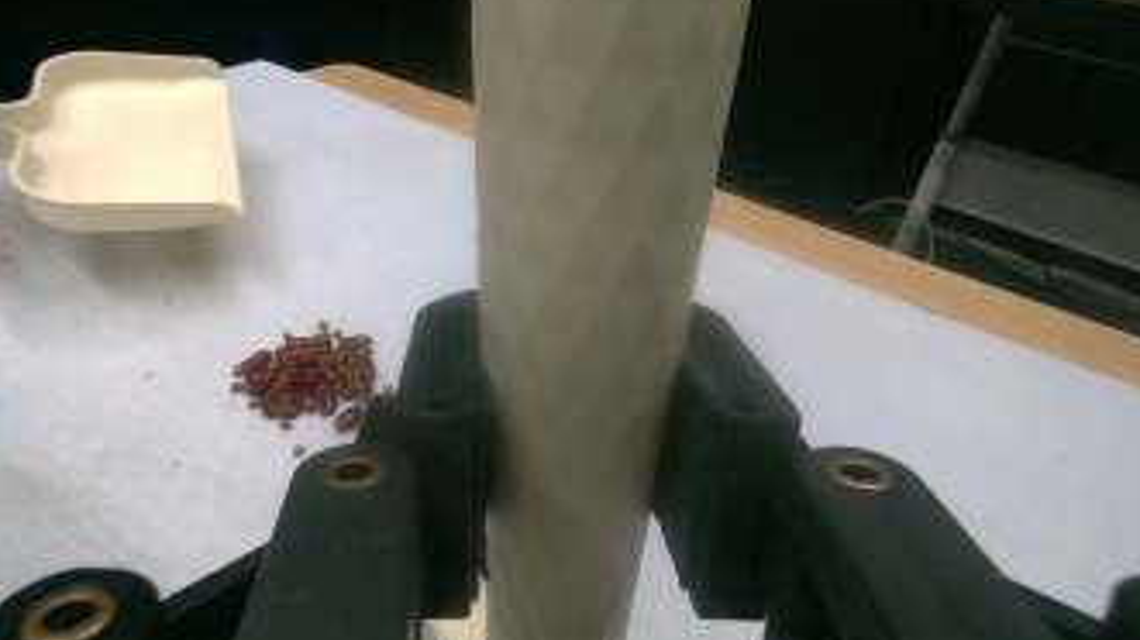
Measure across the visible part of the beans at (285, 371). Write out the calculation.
Actual size: about 6.3 cm
Endpoints: (236, 368), (374, 378)
Apparent size = sqrt((374 - 236)^2 + (378 - 368)^2) = 138 px
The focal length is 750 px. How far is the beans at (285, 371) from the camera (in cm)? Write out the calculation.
Depth = focal length * actual size / apparent size = 750 * 6.3 / 138 = 34.2 cm
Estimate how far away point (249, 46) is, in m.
1.41
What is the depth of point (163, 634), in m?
0.06
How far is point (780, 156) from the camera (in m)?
1.87
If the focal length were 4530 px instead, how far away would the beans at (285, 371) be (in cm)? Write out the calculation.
Depth = focal length * actual size / apparent size = 4530 * 6.3 / 138 = 206.8 cm
